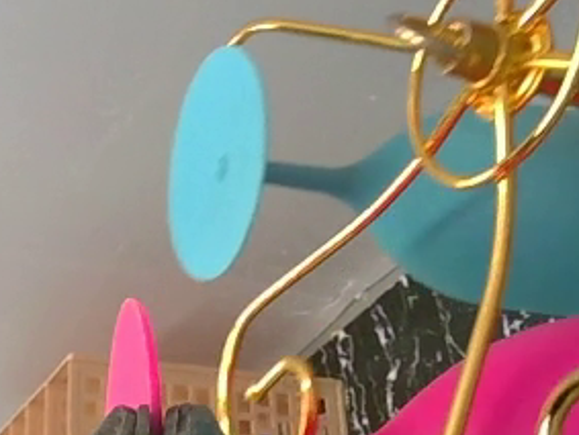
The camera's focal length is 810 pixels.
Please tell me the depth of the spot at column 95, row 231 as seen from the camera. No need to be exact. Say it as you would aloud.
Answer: sixty-nine centimetres
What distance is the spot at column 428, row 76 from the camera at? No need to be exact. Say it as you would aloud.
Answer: fifty-nine centimetres
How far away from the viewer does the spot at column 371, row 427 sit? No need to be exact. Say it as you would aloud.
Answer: seventy-three centimetres
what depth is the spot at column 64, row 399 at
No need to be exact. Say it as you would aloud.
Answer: seventy-one centimetres
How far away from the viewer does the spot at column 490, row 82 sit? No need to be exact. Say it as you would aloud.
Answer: nineteen centimetres
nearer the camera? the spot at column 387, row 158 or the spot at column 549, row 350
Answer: the spot at column 549, row 350
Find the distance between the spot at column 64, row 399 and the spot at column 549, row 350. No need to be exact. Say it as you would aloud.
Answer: sixty centimetres
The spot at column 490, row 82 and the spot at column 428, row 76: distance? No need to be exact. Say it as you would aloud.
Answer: forty-one centimetres
